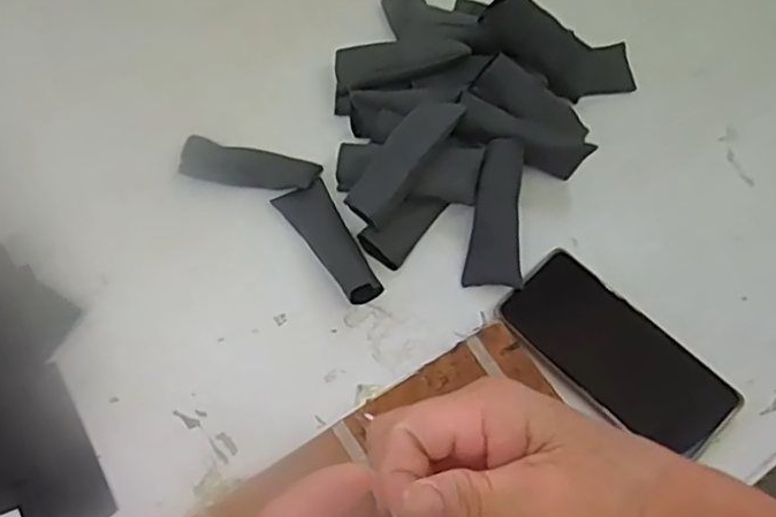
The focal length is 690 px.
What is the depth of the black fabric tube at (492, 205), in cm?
50.0
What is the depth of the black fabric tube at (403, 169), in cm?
48.9
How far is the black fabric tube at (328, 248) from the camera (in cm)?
50.4
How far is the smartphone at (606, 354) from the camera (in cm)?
47.7
